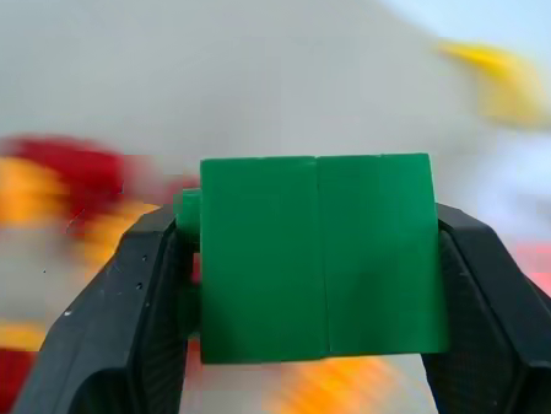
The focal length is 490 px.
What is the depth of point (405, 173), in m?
0.085
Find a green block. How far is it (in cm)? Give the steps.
Position in the image: (377, 208)
Endpoints: (375, 156), (389, 353)
Apparent span = √((389 - 375)² + (353 - 156)²) = 197 px
Real span ≈ 3.3 cm
Distance from the camera = focal length × real span / apparent span = 490 × 3.3 / 197 = 8.2 cm
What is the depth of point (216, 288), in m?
0.079
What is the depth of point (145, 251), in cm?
7.7
